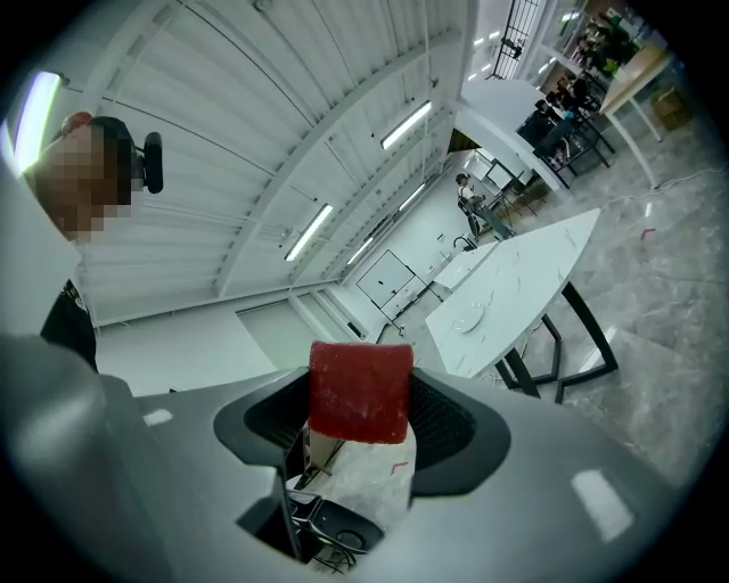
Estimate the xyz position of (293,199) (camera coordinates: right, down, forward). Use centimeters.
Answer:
(-105.9, -128.8, 233.2)

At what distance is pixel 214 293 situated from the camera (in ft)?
7.143

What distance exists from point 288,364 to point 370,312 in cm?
305.5

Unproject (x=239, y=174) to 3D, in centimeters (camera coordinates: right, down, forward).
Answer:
(-133.7, -119.3, 142.4)

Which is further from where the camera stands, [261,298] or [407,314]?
[407,314]

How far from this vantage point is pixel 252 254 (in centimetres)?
248.9

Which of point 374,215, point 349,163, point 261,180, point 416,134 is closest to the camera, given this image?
point 261,180

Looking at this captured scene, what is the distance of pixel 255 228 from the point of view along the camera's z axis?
190.8 centimetres

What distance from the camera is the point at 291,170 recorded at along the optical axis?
167.4 cm

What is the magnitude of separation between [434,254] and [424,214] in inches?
52.34

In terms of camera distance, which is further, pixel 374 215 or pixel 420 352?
pixel 374 215

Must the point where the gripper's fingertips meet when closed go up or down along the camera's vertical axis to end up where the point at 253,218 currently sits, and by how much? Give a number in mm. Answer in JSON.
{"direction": "up", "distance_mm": 887}

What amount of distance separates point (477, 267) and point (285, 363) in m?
3.238

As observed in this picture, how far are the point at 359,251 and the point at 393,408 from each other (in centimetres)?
515.2

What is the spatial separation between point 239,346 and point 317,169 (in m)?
2.873

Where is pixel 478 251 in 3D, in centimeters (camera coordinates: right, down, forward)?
(157.5, -46.0, 205.2)

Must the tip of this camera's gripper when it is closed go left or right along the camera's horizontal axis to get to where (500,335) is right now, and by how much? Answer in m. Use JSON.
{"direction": "right", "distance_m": 0.384}

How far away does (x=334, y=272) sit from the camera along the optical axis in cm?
522.1

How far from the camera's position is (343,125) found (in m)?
1.815

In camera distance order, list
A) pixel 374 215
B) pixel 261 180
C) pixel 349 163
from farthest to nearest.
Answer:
1. pixel 374 215
2. pixel 349 163
3. pixel 261 180

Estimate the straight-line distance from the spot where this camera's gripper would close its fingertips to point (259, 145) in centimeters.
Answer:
221.1

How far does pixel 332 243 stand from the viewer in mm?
4412

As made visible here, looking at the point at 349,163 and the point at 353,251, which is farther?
the point at 353,251

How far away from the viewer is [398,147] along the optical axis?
10.135 ft

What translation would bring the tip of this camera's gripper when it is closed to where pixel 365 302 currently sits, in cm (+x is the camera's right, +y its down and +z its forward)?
(6.1, 49.5, 522.0)

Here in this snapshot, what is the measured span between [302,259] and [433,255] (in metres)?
3.882

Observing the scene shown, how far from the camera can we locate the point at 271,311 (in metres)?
3.371
